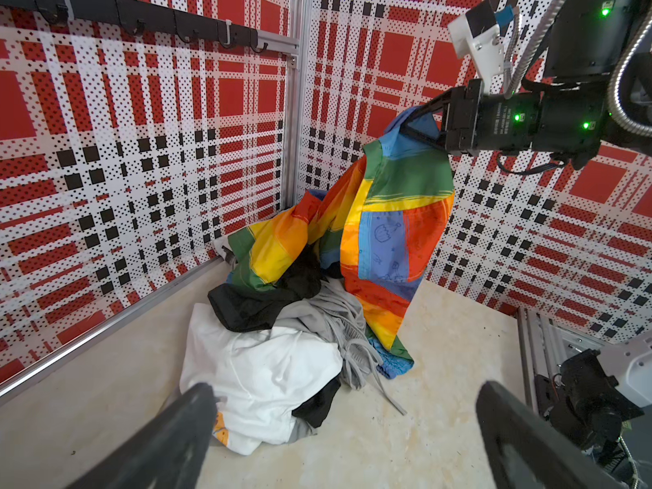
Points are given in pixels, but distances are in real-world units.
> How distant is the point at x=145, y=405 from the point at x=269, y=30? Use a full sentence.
Measured in 3D, the distance from the point at x=269, y=30 to the point at x=145, y=405 is 71.5 cm.
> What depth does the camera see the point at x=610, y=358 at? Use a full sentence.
The picture puts the point at x=610, y=358 at a depth of 36.4 cm.
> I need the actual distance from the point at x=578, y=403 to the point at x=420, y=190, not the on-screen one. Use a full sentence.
The vector from the point at x=578, y=403 to the point at x=420, y=190 has a length of 37.3 cm.
